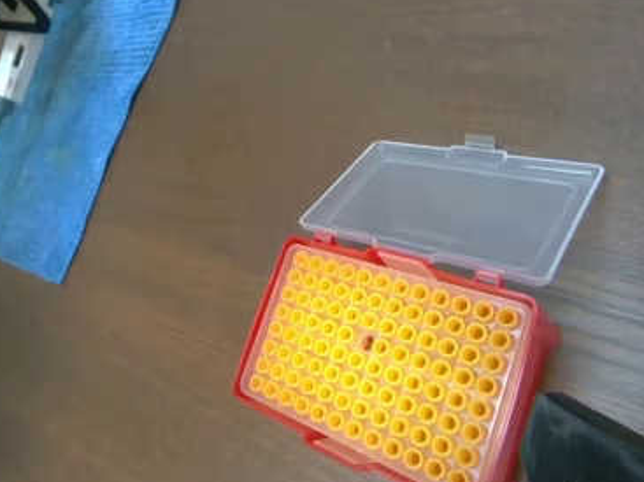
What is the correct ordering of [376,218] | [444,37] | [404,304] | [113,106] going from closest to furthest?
[404,304], [376,218], [444,37], [113,106]

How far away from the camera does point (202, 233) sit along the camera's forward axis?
15.99 inches

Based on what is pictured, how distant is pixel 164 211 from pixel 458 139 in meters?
0.224

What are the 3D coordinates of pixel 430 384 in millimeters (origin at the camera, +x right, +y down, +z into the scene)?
(43, 58, 240)

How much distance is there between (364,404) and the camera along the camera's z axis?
251 millimetres

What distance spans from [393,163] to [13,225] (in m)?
0.393

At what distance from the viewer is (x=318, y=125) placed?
15.18 inches

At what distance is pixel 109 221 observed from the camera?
462mm

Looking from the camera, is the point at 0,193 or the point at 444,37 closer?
the point at 444,37

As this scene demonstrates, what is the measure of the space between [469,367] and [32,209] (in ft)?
1.469

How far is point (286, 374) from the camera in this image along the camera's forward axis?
0.273 m

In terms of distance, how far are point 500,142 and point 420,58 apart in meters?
0.081

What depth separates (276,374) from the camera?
0.276 metres

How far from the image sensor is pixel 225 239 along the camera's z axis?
39.4cm

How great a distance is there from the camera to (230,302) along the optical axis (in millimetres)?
376

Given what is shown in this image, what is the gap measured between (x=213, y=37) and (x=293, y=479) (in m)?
0.345

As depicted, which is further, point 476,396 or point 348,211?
point 348,211

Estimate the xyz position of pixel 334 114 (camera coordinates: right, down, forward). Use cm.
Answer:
(0.7, -8.4, 38.1)

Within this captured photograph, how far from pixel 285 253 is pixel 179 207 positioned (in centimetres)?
16.3

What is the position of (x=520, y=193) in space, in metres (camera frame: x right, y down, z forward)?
(0.099, -0.024, 0.305)

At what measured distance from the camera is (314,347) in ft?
0.886

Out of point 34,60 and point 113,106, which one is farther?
point 34,60

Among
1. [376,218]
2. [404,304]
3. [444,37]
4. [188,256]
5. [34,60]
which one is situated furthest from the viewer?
[34,60]
